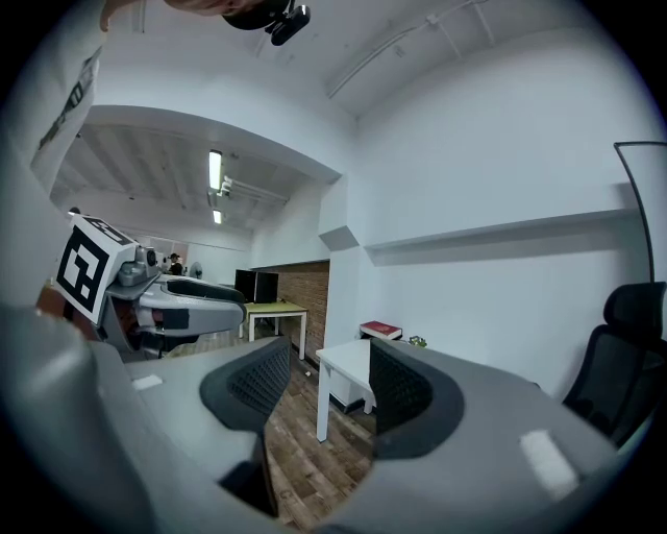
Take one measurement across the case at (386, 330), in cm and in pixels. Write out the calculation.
True size ≈ 30.0 cm
Opposite edges: (359, 327), (401, 332)
Size in pixels = √((401 − 359)² + (332 − 327)²) = 42 px
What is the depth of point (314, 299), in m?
2.05
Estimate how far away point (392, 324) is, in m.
1.10
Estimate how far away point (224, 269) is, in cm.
488.2
